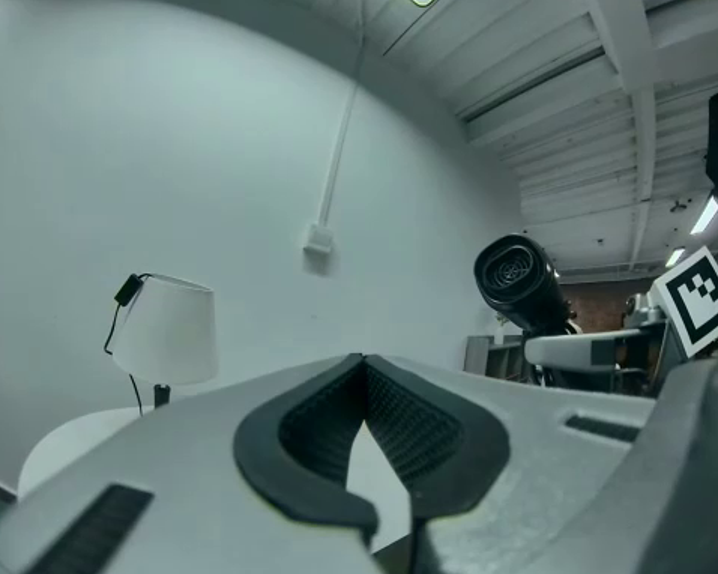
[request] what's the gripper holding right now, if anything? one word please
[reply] nothing
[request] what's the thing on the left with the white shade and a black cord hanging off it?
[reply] it's a lamp.
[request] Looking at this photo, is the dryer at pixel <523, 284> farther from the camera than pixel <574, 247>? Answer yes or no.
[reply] no
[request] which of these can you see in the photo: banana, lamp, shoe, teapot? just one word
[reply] lamp
